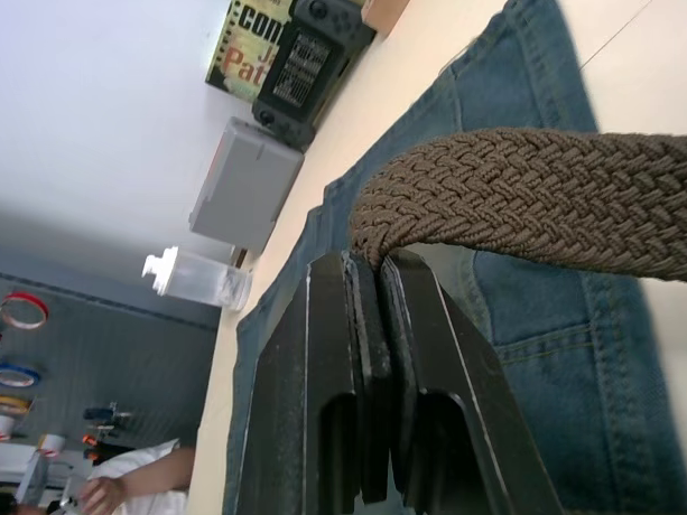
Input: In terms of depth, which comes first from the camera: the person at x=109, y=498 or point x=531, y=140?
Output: point x=531, y=140
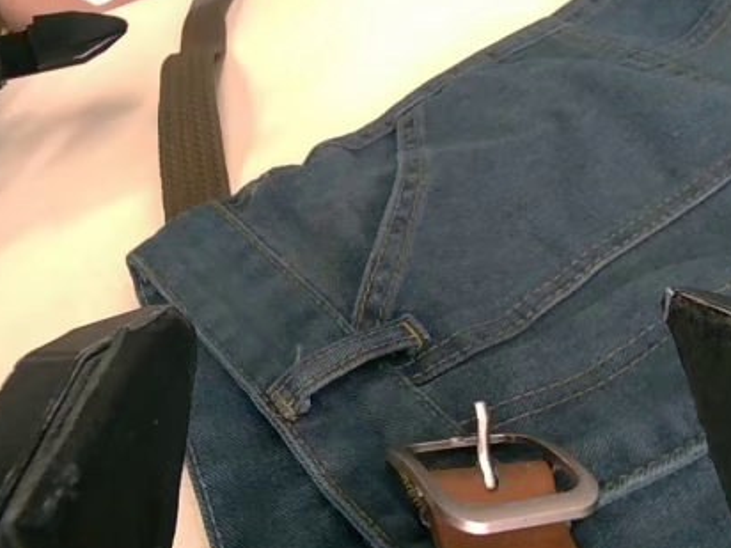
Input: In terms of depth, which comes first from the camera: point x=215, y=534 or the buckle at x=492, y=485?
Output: buckle at x=492, y=485
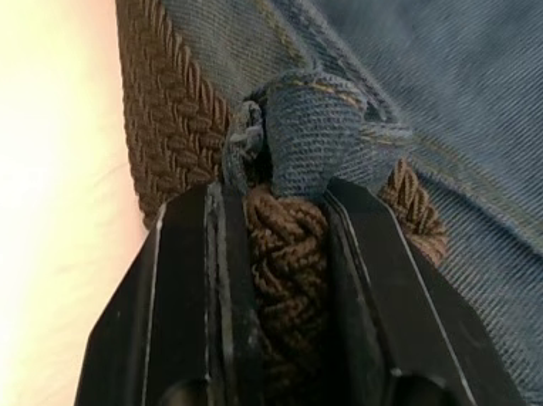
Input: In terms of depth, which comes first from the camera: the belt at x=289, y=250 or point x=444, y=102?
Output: belt at x=289, y=250
